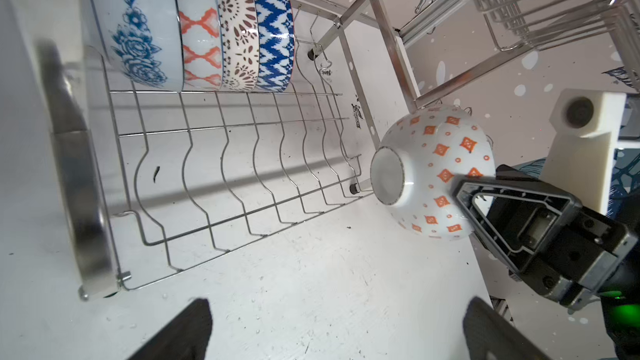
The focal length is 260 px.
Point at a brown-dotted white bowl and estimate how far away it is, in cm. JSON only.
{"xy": [235, 26], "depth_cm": 20.1}
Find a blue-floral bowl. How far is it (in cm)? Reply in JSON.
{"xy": [135, 14], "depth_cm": 15.8}
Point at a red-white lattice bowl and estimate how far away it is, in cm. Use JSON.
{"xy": [196, 22], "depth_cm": 17.9}
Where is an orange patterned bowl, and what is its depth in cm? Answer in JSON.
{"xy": [420, 158], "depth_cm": 19.8}
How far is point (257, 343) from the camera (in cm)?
27.2
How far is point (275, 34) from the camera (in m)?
0.23
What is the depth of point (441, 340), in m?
0.47
